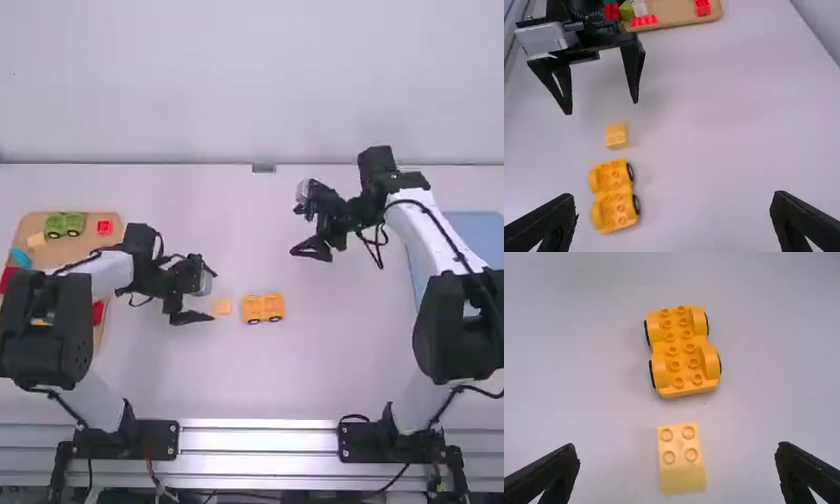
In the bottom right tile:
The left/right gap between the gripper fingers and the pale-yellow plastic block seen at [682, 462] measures 0.4 centimeters to the right.
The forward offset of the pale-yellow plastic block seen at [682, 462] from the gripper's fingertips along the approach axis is 3.5 centimeters.
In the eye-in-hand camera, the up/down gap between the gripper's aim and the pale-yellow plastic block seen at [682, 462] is 4.4 centimeters down.
